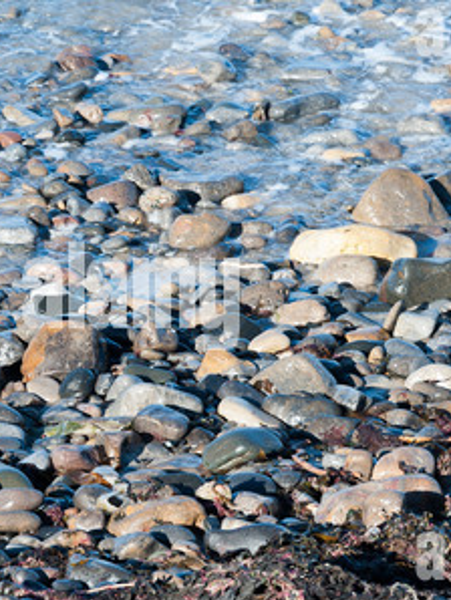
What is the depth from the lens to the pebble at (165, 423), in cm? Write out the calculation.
Edge pixels: (137, 413), (187, 433)
Actual size across the view ≈ 23.9 cm
Size in pixels = sqrt((187 - 137)^2 + (433 - 413)^2) = 54 px
Focal length ≈ 1020 px
Distance from the camera = focal length * actual size / size in pixels = 1020 * 23.9 / 54 = 451.4 cm
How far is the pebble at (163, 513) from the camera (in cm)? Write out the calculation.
Edge pixels: (109, 522), (206, 513)
Actual size across the view ≈ 36.2 cm
Size in pixels = sqrt((206 - 109)^2 + (522 - 513)^2) = 97 px
Distance from the camera = focal length * actual size / size in pixels = 1020 * 36.2 / 97 = 380.7 cm
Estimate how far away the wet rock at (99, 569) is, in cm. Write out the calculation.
Edge pixels: (68, 562), (130, 580)
Actual size across the view ≈ 21.5 cm
Size in pixels = sqrt((130 - 68)^2 + (580 - 562)^2) = 65 px
Distance from the camera = focal length * actual size / size in pixels = 1020 * 21.5 / 65 = 337.4 cm
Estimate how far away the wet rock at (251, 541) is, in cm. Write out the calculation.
Edge pixels: (206, 546), (288, 532)
Actual size across the view ≈ 28.8 cm
Size in pixels = sqrt((288 - 206)^2 + (546 - 532)^2) = 83 px
Distance from the camera = focal length * actual size / size in pixels = 1020 * 28.8 / 83 = 353.9 cm
